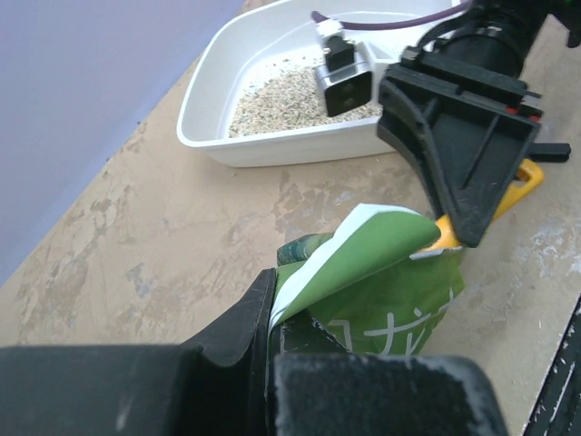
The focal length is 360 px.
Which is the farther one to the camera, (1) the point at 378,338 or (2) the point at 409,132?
(2) the point at 409,132

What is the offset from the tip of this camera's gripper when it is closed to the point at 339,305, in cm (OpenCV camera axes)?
(2.4, 0.8, -1.4)

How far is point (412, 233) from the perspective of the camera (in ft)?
0.351

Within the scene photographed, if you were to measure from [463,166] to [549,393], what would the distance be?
193 mm

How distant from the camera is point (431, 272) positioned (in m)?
0.159

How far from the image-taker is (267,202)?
1.510ft

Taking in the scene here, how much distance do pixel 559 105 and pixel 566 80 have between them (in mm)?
37

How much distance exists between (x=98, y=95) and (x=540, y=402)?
74.7 cm

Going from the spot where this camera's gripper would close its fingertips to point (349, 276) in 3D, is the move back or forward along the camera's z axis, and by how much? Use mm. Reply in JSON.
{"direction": "back", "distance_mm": 47}

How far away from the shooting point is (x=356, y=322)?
143mm

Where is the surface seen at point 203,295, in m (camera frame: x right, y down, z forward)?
(-0.112, 0.090, 0.427)

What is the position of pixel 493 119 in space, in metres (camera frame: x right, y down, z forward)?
(0.119, -0.061, 0.211)

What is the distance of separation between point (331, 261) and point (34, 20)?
670mm

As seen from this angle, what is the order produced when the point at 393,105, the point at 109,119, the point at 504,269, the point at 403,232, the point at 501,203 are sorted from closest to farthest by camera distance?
the point at 403,232 < the point at 501,203 < the point at 393,105 < the point at 504,269 < the point at 109,119

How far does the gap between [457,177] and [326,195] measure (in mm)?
224

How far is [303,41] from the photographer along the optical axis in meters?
0.571

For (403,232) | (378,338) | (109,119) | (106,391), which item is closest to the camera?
(106,391)

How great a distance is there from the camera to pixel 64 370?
0.032 metres

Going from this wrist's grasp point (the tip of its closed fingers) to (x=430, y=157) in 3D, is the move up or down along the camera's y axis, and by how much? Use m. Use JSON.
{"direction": "up", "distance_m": 0.064}

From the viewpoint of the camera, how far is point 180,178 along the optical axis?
1.798 ft

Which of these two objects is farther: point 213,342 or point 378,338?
point 378,338

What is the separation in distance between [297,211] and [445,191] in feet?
0.783

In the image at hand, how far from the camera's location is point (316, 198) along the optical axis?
17.10 inches

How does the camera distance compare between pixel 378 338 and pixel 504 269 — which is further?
pixel 504 269

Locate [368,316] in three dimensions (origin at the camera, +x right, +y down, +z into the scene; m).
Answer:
(0.029, 0.039, 0.144)

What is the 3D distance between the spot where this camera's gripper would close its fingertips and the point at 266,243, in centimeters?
28.2

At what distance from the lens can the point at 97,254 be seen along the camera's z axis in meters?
0.536
